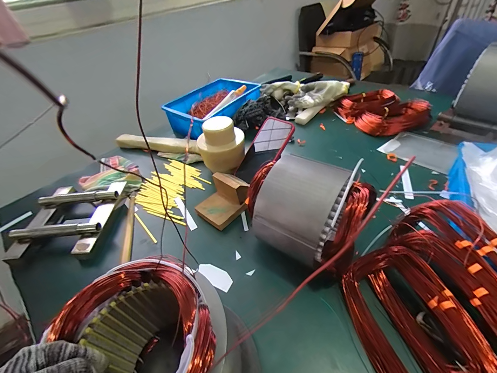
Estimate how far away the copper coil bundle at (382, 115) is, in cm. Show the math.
Edge pixels: (334, 112), (430, 112)
Actual span ≈ 29.5 cm
Span in the image = 430 − 334 = 96 px
Focal length ≈ 240 px
Distance = focal length × actual span ÷ span in the image = 240 × 29.5 ÷ 96 = 73.8 cm
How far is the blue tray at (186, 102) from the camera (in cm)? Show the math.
Edge pixels: (171, 128), (260, 85)
Actual span ≈ 32.7 cm
Span in the image = √((260 − 171)² + (128 − 85)²) = 99 px
Distance = focal length × actual span ÷ span in the image = 240 × 32.7 ÷ 99 = 79.3 cm
